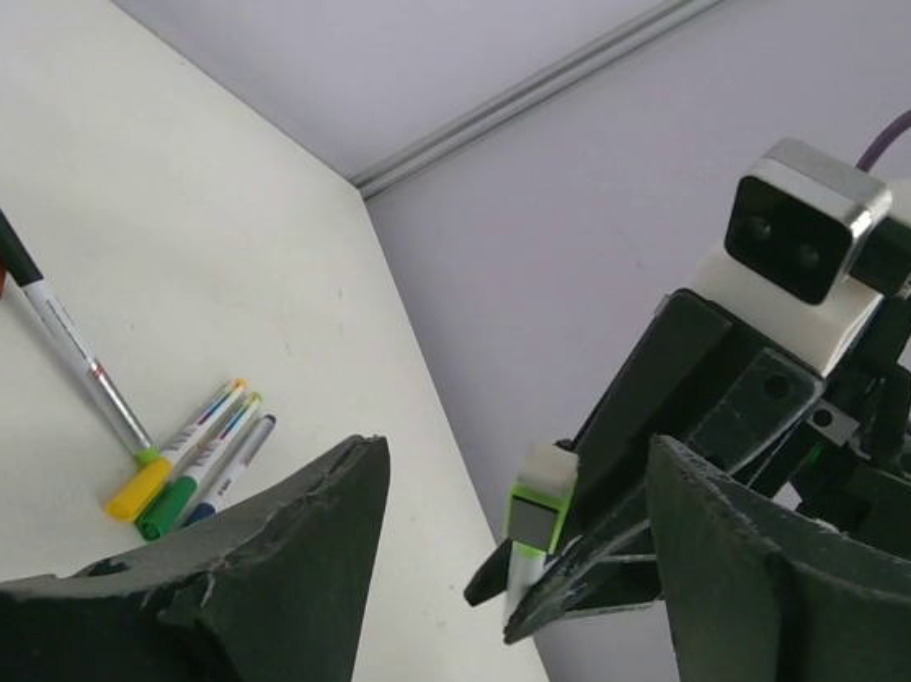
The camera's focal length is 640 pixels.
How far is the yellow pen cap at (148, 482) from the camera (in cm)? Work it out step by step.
Actual size ≈ 4.0 cm
Edges: (115, 517), (170, 461)
Size in pixels = sqrt((170 - 115)^2 + (517 - 461)^2) = 78 px
Depth = focal length * actual size / size in pixels = 640 * 4.0 / 78 = 32.8 cm
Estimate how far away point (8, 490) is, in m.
0.259
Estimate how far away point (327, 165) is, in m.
0.823
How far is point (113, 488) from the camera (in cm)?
30.4
